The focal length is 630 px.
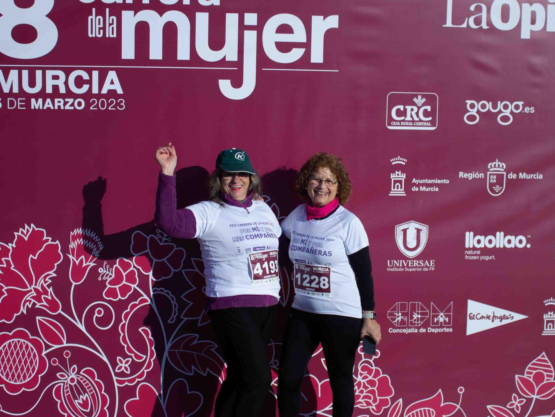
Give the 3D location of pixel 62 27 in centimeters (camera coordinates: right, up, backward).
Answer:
(-130, 110, -381)

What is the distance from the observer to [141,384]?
13.1 feet

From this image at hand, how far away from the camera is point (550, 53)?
410 centimetres

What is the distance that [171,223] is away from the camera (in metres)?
3.38

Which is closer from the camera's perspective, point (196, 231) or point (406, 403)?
point (196, 231)

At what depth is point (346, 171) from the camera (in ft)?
12.4

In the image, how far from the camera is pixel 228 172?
3.55 m

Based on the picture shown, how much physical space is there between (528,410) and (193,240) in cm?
248

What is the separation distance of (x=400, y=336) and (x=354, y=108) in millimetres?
1500

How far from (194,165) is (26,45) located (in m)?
1.24

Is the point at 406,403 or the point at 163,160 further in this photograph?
the point at 406,403

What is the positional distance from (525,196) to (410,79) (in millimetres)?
1081

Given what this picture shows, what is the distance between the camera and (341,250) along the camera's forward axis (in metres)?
3.59

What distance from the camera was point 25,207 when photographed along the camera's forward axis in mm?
3859

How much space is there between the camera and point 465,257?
4124 millimetres

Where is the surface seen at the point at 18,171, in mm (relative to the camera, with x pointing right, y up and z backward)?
(-1574, 223, -3836)

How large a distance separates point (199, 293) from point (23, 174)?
129 cm

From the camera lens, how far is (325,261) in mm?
3590

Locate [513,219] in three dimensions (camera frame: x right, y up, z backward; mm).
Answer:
(1547, -73, -4138)

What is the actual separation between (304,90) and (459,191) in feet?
3.94
